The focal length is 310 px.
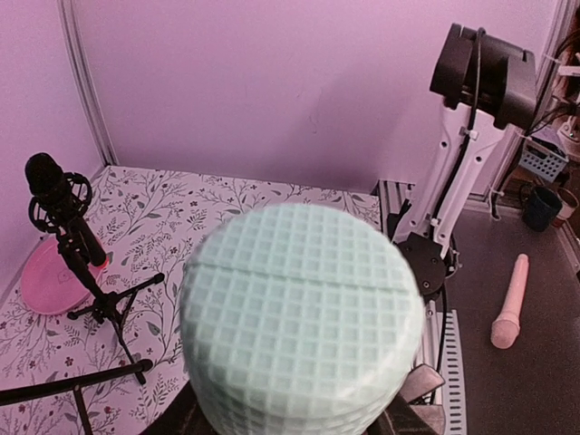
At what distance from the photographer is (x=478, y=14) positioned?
40.9 centimetres

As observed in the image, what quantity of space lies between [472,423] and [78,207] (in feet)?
2.006

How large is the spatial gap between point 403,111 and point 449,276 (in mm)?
337

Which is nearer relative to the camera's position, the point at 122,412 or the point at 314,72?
the point at 122,412

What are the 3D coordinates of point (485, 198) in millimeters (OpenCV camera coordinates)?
(489, -36, 655)

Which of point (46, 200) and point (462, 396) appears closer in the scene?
point (46, 200)

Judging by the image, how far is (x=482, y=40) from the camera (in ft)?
0.715

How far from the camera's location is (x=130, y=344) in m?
0.405

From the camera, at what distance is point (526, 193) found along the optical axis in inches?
24.29

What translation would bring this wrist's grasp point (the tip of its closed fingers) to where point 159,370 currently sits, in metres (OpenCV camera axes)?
(-0.184, 0.174, 0.287)

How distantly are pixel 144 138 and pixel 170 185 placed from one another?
6.72 inches

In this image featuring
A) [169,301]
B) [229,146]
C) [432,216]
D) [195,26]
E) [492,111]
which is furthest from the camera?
[229,146]

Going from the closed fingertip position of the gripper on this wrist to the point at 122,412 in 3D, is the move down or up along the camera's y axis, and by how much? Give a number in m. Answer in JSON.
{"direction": "down", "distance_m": 0.227}

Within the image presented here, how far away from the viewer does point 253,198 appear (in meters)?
0.650

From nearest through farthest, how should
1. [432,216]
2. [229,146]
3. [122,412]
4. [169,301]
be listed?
[432,216] → [122,412] → [169,301] → [229,146]

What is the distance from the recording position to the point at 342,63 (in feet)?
1.757

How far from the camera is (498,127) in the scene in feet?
0.672

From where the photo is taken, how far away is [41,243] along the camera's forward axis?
1.805 ft

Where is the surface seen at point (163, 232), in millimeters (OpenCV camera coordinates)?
(-242, 37, 573)

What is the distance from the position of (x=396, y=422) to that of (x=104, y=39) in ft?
2.598

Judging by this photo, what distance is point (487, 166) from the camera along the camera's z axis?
24.00 inches

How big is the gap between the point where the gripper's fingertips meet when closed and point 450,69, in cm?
24.1

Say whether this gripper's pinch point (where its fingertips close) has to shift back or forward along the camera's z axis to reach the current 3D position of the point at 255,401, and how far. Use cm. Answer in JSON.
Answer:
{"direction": "back", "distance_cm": 5.2}

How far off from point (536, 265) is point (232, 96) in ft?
2.486

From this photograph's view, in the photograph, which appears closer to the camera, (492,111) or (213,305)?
(213,305)

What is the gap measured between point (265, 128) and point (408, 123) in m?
0.309

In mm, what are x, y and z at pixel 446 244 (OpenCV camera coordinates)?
(164, 32, 288)
